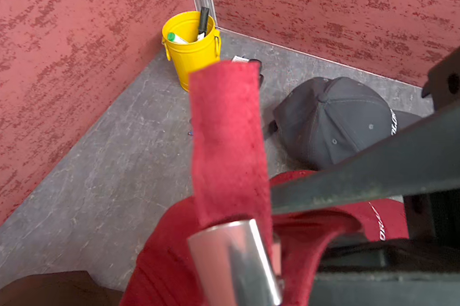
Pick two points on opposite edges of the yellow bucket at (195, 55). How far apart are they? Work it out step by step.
True size ≈ 10.7 cm
Opposite edges: (168, 59), (219, 34)
Apparent size = sqrt((219 - 168)^2 + (59 - 34)^2) = 57 px
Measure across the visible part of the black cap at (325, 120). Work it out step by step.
True size ≈ 16.4 cm
Opposite edges: (282, 143), (377, 93)
Apparent size = sqrt((377 - 282)^2 + (143 - 93)^2) = 107 px
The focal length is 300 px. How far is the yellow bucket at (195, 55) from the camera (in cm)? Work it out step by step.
Distance = focal length * true size / apparent size = 300 * 10.7 / 57 = 56.3 cm
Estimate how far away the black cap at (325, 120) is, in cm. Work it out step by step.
Distance = focal length * true size / apparent size = 300 * 16.4 / 107 = 46.0 cm
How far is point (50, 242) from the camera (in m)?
0.475
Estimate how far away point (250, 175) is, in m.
0.069
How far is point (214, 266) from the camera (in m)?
0.072
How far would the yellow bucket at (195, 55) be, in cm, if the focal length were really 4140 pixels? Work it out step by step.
Distance = focal length * true size / apparent size = 4140 * 10.7 / 57 = 777.2 cm
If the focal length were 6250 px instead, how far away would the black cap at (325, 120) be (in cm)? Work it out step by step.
Distance = focal length * true size / apparent size = 6250 * 16.4 / 107 = 957.9 cm
